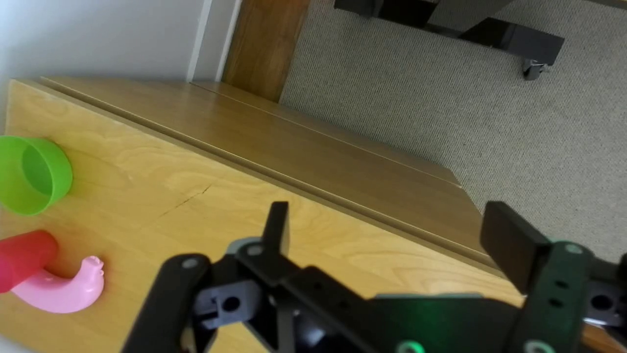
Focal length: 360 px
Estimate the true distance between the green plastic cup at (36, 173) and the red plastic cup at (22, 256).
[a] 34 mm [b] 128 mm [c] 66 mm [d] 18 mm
b
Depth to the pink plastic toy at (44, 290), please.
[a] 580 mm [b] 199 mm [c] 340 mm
a
